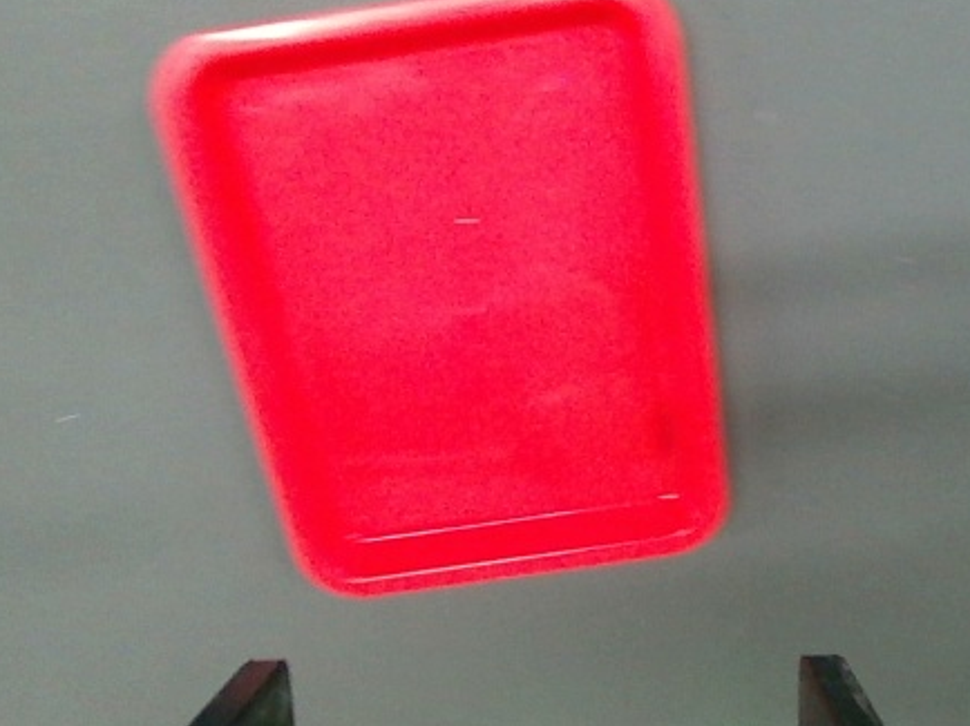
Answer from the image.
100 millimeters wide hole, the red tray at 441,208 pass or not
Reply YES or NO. NO
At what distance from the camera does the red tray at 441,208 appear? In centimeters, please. 48.3 centimeters
